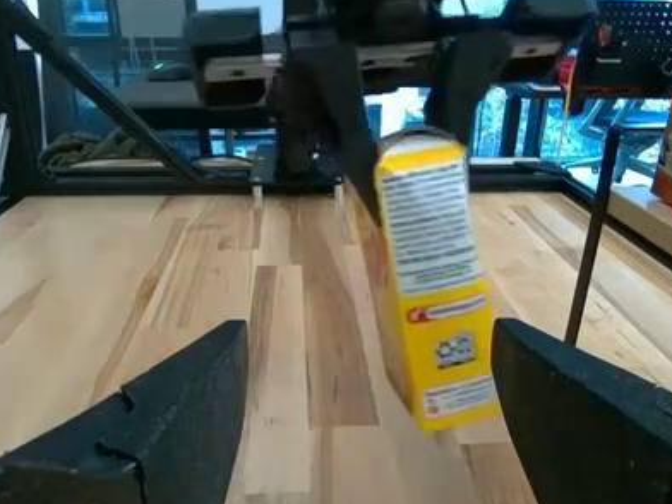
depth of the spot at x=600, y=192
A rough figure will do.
It's about 30 cm away.

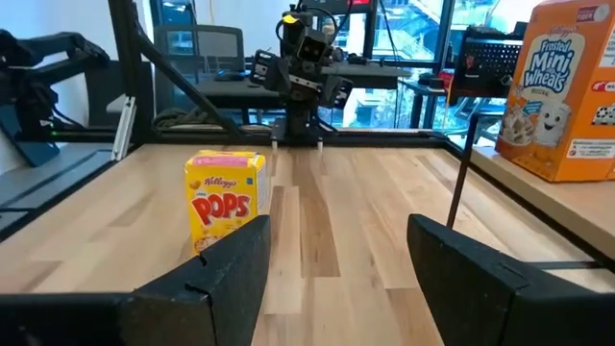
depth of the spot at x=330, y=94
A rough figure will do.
It's about 55 cm away.

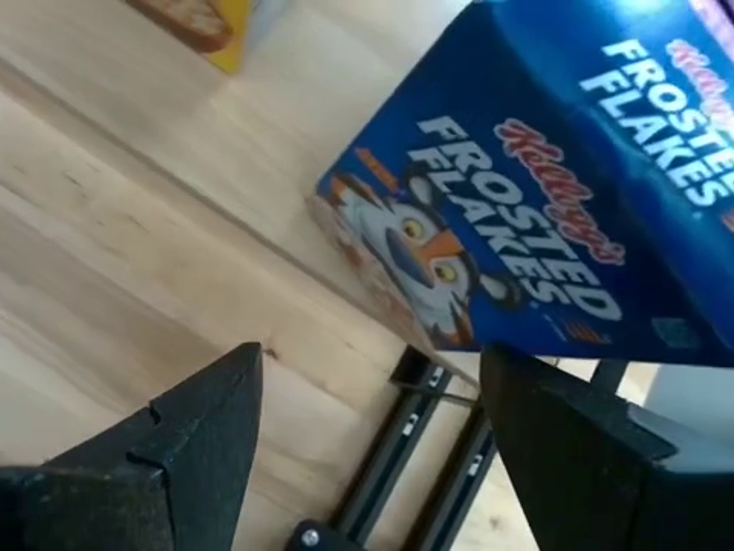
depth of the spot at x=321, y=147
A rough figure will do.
It's about 19 cm away.

